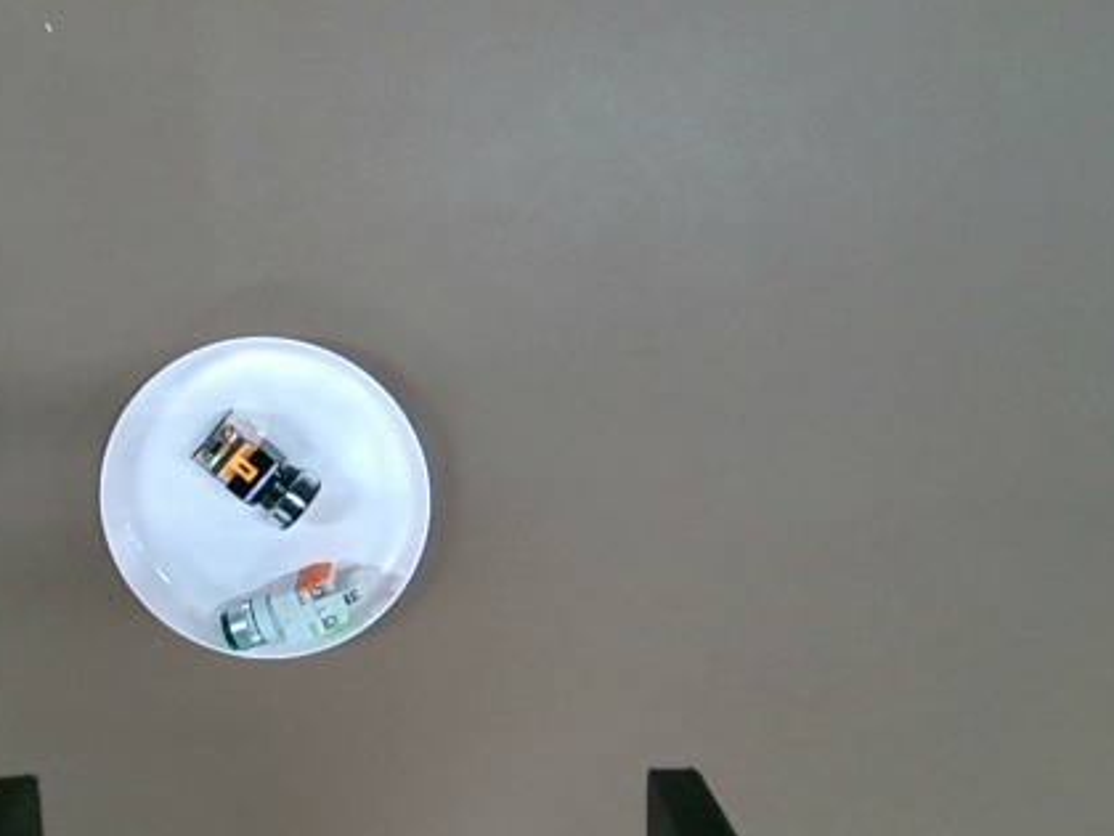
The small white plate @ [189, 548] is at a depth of 58.7cm.
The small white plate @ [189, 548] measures 18.2cm across.
